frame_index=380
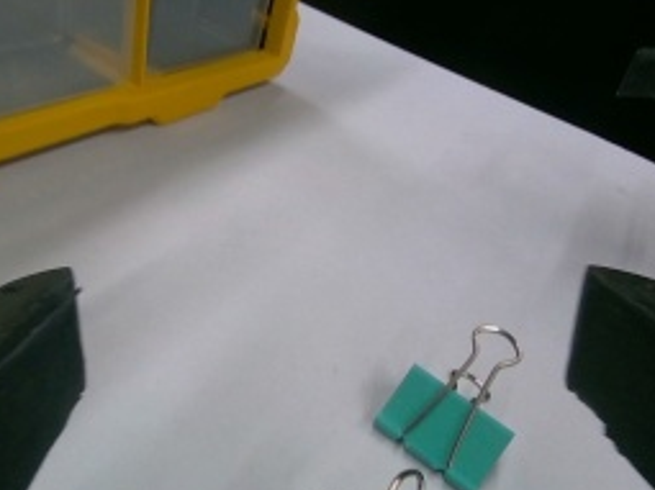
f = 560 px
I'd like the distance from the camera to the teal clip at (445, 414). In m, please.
That's 0.204 m.
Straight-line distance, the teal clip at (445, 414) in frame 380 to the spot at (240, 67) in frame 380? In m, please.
Straight line: 0.264 m.
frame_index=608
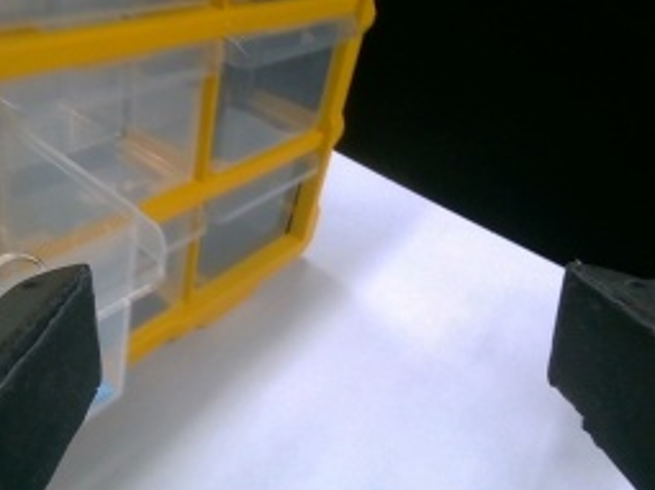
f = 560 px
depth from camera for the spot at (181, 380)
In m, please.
Approximately 0.345 m.
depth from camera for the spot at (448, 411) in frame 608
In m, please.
Approximately 0.384 m.
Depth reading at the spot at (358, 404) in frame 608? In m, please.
Maybe 0.370 m.
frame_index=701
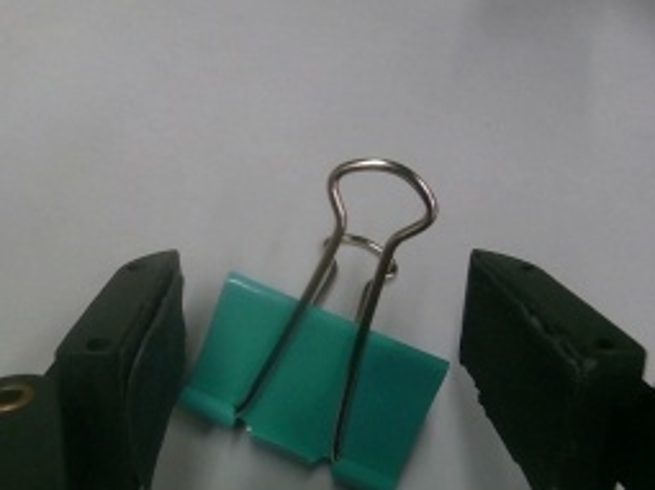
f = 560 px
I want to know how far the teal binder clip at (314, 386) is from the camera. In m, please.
0.099 m or so.
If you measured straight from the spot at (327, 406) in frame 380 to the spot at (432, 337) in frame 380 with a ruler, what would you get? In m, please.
Close to 0.070 m.
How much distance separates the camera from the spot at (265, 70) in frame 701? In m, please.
The depth is 0.169 m.
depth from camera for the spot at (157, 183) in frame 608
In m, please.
The spot at (157, 183) in frame 608 sits about 0.288 m away.
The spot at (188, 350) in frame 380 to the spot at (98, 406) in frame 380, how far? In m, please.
Roughly 0.041 m.
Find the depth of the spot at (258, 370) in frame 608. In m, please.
The camera is 0.369 m from the spot at (258, 370) in frame 608.
